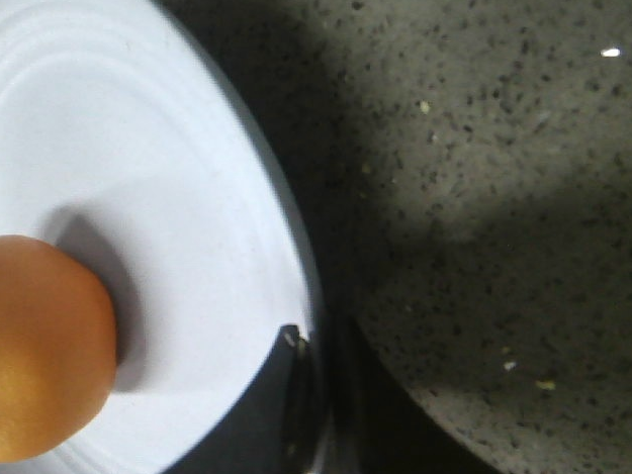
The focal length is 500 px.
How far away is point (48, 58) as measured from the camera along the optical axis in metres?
0.16

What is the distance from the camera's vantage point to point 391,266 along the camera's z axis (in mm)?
137

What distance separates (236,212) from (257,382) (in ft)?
0.20

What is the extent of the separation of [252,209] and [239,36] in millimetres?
57

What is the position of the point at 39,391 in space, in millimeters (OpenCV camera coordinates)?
(-78, 44, 143)

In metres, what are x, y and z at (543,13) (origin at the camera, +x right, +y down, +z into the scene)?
(0.049, -0.049, 0.109)

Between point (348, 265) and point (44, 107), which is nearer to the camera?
point (348, 265)

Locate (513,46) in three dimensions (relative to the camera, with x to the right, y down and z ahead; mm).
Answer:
(45, -43, 113)

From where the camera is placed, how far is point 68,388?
0.15 meters

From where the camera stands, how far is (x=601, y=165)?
10.8cm

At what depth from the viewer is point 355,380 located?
8.6cm

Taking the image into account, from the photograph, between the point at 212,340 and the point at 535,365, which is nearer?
the point at 535,365

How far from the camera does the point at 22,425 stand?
14.1 centimetres

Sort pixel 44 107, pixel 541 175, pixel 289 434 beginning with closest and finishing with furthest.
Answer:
pixel 289 434, pixel 541 175, pixel 44 107

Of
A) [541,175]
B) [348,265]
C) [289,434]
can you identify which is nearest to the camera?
[289,434]

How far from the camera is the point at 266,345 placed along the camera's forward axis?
142 mm

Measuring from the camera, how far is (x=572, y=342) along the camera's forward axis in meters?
0.12

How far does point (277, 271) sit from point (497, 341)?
0.06 metres

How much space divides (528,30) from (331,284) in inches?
3.25

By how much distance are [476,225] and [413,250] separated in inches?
0.70

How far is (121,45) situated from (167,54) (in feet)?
0.06

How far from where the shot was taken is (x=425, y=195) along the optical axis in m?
0.13

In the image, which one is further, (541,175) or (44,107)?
(44,107)
